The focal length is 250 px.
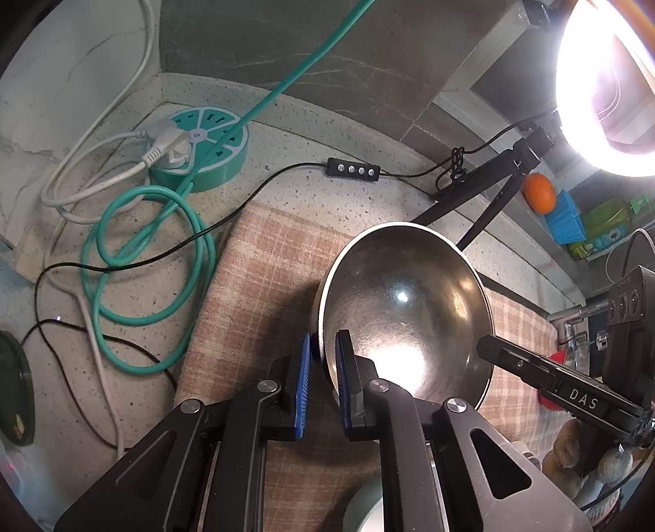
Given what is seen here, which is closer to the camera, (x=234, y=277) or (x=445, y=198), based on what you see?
(x=234, y=277)

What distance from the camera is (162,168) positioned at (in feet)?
0.63

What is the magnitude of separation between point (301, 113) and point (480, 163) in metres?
0.27

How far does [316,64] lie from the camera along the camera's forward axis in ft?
0.70

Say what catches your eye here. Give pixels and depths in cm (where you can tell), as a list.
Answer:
- round teal power strip [204,143]: 21.5 cm
- bright ring light [601,82]
- shiny steel bowl [405,303]: 18.6 cm
- checked beige cloth [266,287]: 18.7 cm
- pale bowl [364,512]

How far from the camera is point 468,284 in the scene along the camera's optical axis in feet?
0.58

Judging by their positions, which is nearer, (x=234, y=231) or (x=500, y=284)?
(x=234, y=231)

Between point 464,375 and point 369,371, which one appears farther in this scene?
point 464,375

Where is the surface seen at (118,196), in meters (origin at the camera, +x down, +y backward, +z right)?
(-0.081, -0.193, -0.219)

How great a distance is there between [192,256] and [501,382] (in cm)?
37.9

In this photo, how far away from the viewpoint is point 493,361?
0.14 metres

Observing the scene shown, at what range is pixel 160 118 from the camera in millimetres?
240

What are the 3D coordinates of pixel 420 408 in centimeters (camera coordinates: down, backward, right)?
(4.6, -7.1, 3.3)

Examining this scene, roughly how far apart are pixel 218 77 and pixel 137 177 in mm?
165

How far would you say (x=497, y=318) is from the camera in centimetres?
27.2

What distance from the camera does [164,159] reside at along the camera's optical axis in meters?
0.18

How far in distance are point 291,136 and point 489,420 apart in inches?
17.25

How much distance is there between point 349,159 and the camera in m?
0.31
